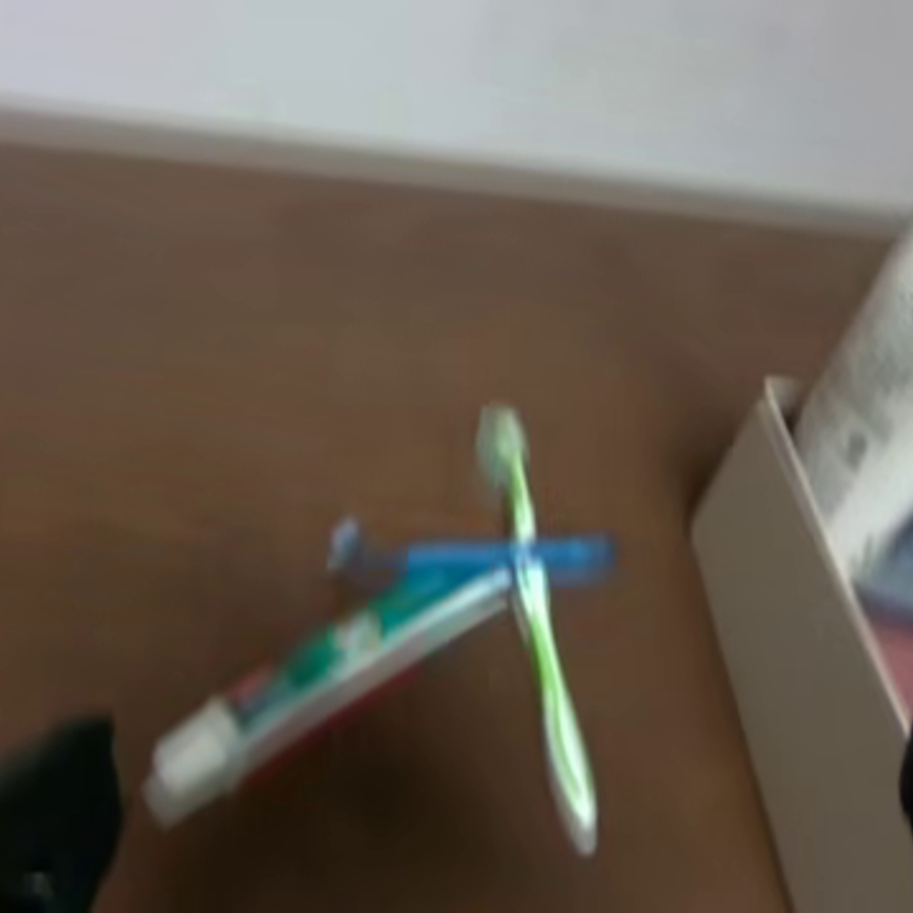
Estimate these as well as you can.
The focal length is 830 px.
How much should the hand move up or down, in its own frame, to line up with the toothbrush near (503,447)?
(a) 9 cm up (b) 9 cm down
b
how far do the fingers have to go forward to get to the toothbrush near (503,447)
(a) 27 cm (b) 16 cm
a
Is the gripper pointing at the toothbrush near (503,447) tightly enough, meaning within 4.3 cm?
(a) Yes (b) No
b
